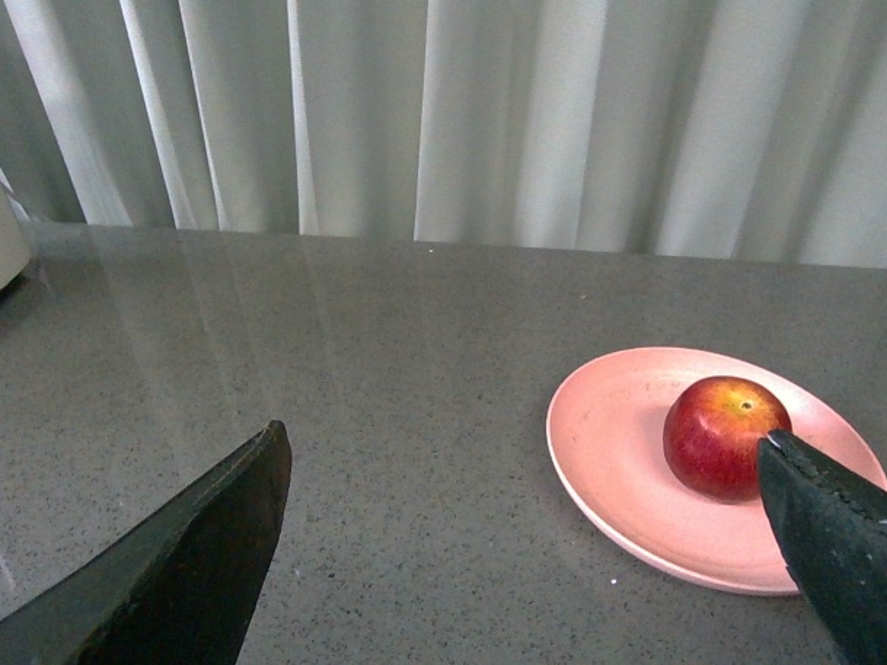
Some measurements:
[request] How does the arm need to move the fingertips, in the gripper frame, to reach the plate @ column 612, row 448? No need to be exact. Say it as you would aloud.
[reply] Right: ten centimetres, down: twenty-two centimetres, forward: twenty-four centimetres.
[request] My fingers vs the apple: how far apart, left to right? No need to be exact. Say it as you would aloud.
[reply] Right: fifteen centimetres.
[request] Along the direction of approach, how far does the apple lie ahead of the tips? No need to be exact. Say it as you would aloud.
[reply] Twenty centimetres.
